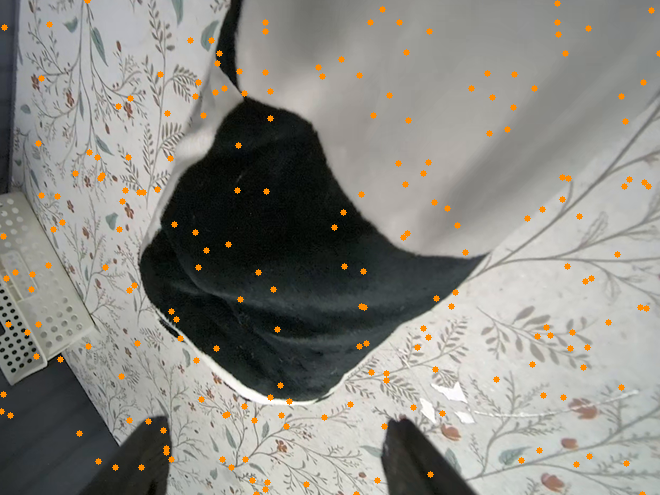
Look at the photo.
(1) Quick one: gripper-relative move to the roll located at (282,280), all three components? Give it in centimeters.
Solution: 0 cm left, 0 cm up, 7 cm forward
